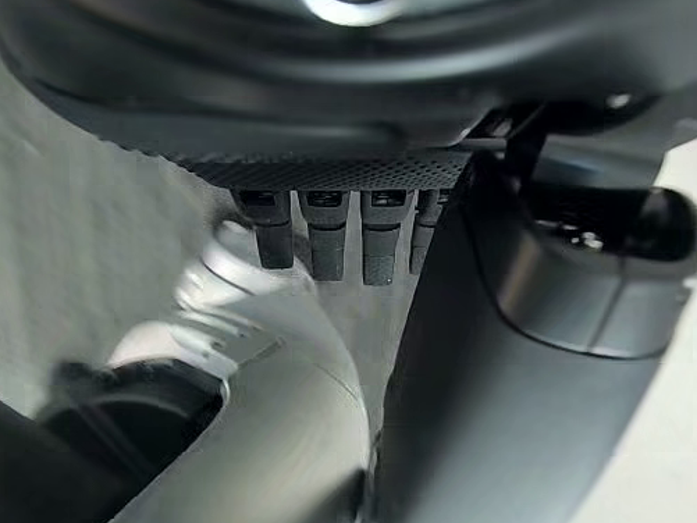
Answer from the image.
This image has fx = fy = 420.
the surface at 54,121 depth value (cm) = 52.6
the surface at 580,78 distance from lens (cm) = 4.8
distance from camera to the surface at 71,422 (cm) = 11.1
